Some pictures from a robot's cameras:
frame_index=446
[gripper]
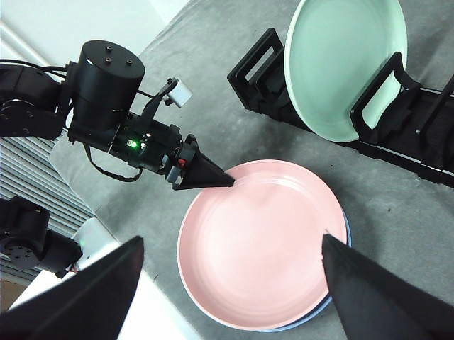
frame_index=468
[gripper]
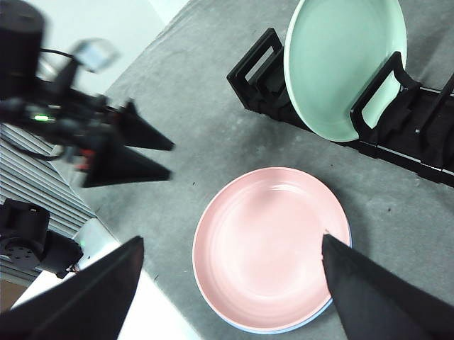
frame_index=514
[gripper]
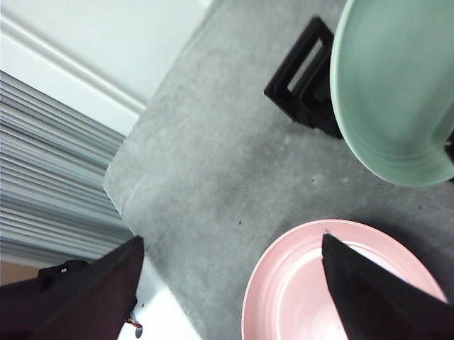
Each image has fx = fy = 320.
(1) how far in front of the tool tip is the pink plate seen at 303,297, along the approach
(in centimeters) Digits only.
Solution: 16.7
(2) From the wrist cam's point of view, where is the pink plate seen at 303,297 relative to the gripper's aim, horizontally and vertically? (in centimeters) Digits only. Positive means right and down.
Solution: 7.5, 18.2
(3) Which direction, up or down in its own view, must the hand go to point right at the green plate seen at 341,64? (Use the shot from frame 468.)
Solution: up
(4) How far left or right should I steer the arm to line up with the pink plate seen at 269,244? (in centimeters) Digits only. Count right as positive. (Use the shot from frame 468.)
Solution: 4.8
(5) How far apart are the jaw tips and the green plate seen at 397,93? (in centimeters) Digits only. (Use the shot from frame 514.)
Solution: 21.5
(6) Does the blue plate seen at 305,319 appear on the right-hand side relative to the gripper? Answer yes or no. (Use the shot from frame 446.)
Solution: Yes.
